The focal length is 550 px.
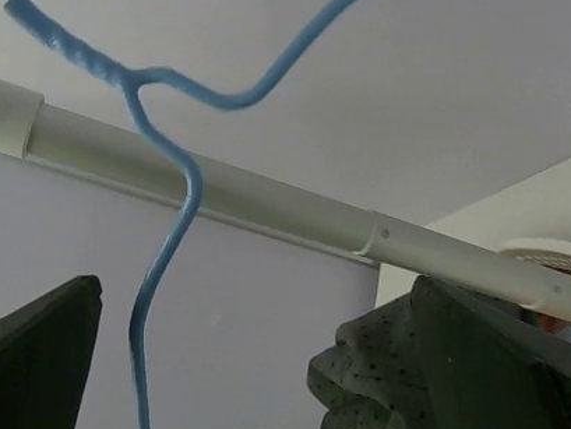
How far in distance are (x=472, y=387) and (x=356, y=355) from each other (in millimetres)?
346

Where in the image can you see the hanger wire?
(155, 282)

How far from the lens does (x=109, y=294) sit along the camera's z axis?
891 millimetres

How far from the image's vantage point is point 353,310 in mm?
1044

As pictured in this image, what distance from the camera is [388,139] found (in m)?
0.680

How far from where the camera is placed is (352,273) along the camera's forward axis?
1065mm

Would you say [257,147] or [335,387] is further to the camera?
[257,147]

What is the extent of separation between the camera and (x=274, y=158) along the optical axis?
0.780 meters

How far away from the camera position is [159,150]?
21.4 centimetres

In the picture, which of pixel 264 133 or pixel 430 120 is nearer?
pixel 430 120

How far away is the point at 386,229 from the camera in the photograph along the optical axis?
24.8 centimetres

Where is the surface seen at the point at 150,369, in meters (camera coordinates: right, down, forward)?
(-0.221, 0.253, 0.881)

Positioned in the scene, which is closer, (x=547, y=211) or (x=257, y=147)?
(x=547, y=211)

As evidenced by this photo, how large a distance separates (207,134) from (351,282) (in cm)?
45.5

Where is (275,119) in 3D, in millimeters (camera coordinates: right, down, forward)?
(-13, -118, 684)

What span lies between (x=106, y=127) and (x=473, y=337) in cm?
16.0

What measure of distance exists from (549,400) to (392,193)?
74.5 cm

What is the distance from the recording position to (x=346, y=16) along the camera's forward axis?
0.500 meters
